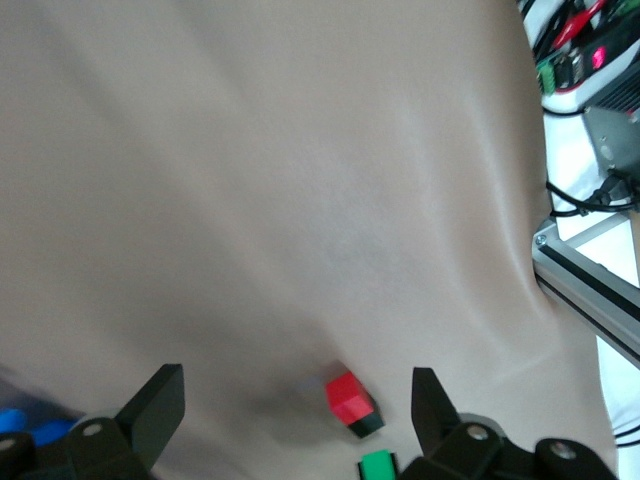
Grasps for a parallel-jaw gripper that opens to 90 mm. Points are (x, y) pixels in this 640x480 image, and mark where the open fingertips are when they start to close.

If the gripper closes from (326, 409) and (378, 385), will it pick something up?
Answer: Yes

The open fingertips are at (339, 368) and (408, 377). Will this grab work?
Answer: No

